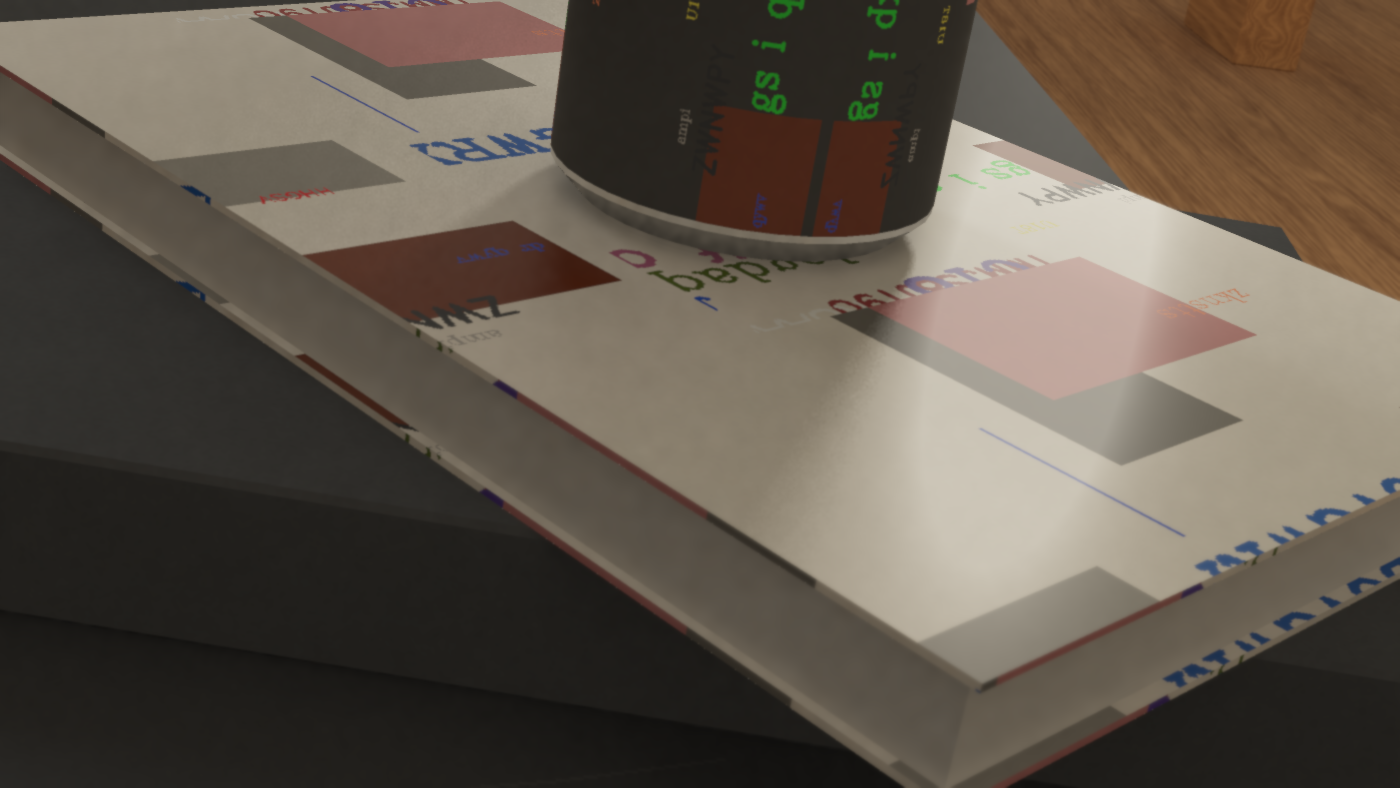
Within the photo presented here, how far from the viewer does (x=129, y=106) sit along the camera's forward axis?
0.878 feet

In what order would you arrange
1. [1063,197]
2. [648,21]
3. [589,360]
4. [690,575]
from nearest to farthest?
[690,575] < [589,360] < [648,21] < [1063,197]

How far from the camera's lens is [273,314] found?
0.783 feet

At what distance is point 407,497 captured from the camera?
209 millimetres

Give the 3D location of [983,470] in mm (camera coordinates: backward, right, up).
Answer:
(-204, 29, -8)

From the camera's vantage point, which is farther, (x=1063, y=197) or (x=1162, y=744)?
(x=1063, y=197)

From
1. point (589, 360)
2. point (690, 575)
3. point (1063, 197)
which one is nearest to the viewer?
point (690, 575)

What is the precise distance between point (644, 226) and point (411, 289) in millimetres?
39

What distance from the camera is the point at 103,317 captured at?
0.238 m

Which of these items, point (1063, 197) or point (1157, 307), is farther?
point (1063, 197)

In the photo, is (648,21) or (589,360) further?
(648,21)

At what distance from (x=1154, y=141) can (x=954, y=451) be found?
279.4cm

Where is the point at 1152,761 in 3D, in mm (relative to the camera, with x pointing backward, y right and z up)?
(-213, 49, -40)

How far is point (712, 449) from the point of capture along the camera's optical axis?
0.199 metres

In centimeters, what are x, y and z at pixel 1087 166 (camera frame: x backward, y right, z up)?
(-44.1, 8.7, 5.1)

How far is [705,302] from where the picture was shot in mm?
235

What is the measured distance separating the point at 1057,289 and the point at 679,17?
0.205 ft

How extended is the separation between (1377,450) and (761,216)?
78mm

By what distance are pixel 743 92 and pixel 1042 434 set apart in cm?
5.7

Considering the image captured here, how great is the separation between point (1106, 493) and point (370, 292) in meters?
0.084

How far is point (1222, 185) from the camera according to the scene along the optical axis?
2743 millimetres

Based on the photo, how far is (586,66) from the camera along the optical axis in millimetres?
250

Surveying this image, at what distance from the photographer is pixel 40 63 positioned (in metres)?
0.279
